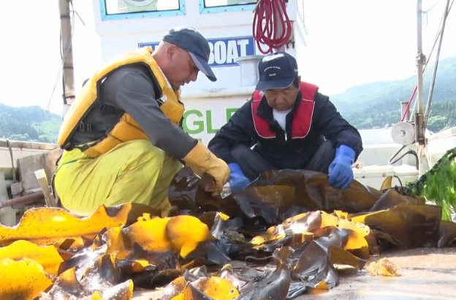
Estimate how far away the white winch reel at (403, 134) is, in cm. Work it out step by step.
Endpoints: (390, 133), (415, 133)
True size ≈ 22.8 cm
Apparent size = 415 − 390 = 25 px
Focal length ≈ 500 px
Depth = focal length × true size / apparent size = 500 × 22.8 / 25 = 456.0 cm
